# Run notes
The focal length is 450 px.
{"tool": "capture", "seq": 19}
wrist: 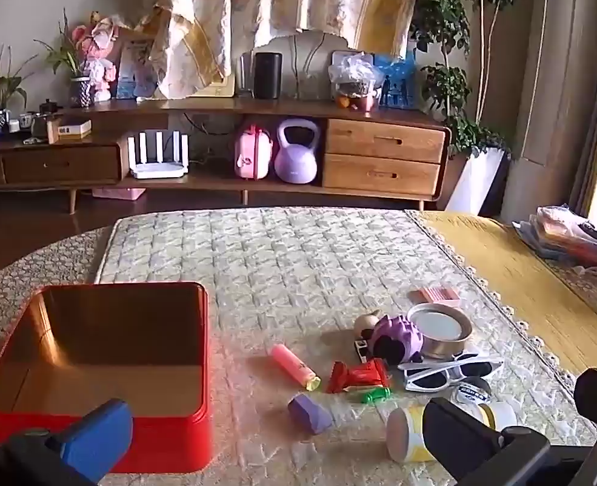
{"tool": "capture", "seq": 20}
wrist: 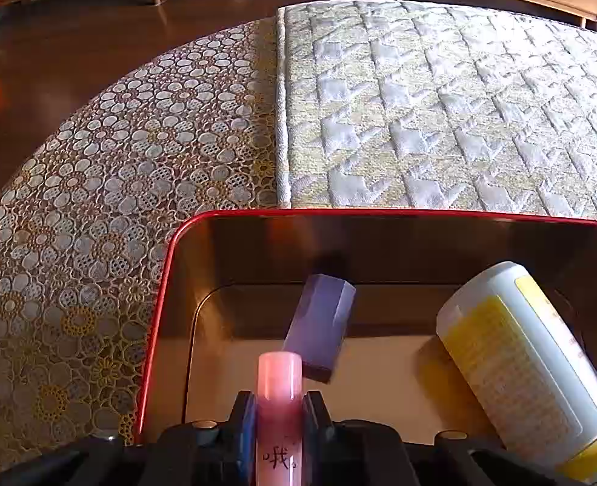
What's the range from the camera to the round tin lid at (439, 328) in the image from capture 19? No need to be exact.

477 millimetres.

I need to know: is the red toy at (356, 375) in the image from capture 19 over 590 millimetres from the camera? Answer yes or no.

No.

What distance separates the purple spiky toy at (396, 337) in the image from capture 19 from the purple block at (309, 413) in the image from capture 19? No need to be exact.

119 millimetres.

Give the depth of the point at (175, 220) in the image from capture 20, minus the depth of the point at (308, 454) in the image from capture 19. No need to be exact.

-93 millimetres.

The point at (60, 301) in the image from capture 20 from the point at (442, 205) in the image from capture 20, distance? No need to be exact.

212 millimetres.

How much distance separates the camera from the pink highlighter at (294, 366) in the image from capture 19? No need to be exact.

415 millimetres.

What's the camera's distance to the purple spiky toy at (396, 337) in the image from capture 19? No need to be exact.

424 millimetres.

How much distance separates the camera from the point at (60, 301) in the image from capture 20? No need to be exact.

214 millimetres.

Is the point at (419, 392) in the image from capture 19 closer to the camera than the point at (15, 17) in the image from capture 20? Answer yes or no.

Yes.

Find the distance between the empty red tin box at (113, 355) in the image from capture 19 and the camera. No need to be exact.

419 millimetres.

